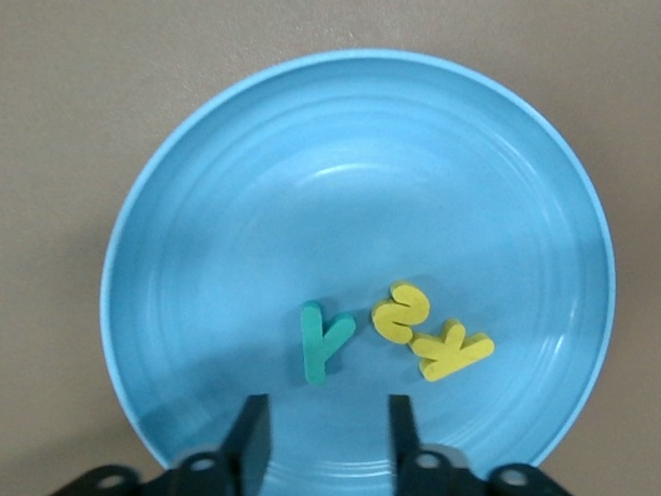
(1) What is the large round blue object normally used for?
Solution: Serving or holding food
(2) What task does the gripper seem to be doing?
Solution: Picking up or placing small foam-like pieces
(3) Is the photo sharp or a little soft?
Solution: A little soft and grainy
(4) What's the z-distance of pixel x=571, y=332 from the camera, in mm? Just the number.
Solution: 201
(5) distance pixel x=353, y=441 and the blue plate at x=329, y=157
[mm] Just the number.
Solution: 123
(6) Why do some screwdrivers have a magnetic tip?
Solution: The magnet holds a steel screw on the tip so it doesn't fall while being driven.
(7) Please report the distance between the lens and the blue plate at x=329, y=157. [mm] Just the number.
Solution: 189
